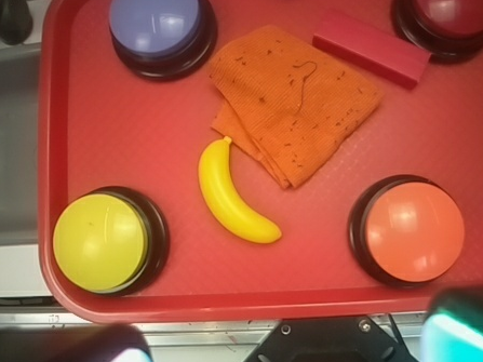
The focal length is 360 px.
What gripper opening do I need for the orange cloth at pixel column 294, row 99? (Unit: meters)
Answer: 0.111 m.
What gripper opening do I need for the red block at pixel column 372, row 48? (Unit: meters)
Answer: 0.031 m.
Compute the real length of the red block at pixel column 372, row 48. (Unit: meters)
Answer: 0.088 m.
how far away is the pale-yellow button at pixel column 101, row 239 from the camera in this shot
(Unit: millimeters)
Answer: 244 mm.
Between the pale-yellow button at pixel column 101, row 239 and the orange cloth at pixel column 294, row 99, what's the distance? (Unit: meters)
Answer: 0.168 m.
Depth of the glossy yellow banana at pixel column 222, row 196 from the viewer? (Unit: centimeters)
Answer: 25.6 cm.
